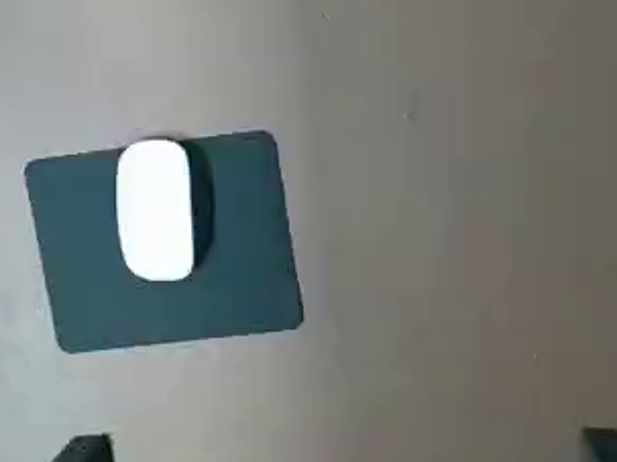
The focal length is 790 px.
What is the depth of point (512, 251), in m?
0.618
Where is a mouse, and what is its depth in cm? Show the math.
Pixel: (155, 208)
Edge pixels: (151, 139), (157, 281)
Span in the image = √((157 - 151)² + (281 - 139)²) = 142 px
Actual span ≈ 11.3 cm
Depth = focal length · actual span / span in the image = 790 · 11.3 / 142 = 62.9 cm
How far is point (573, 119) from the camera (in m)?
0.602
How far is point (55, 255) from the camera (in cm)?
64.0
